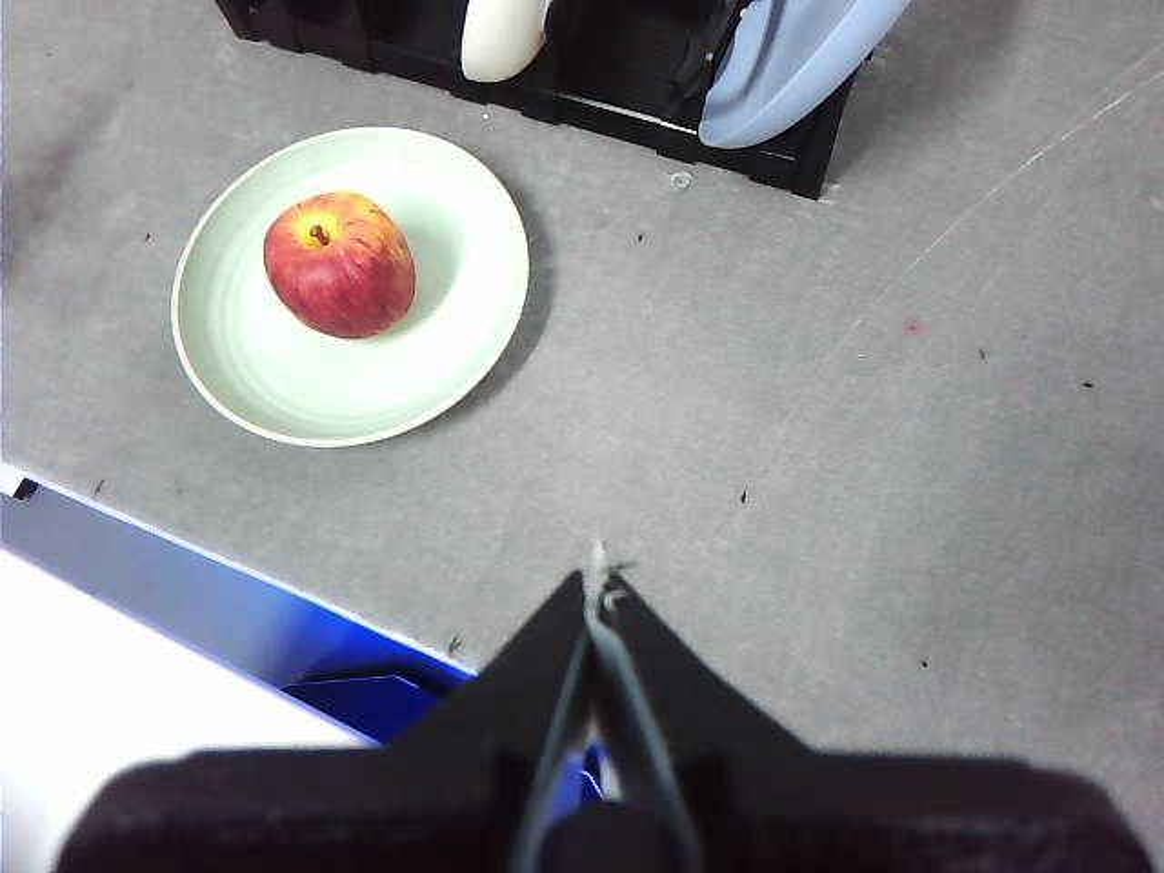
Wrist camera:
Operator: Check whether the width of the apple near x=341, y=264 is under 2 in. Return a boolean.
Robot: false
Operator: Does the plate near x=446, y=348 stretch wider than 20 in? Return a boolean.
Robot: false
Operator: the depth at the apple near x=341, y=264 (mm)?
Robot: It's about 403 mm away.
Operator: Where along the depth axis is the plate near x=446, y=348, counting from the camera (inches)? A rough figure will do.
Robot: 18 in, roughly.
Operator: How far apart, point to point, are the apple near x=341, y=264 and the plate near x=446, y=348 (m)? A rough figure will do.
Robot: I get 0.08 m.
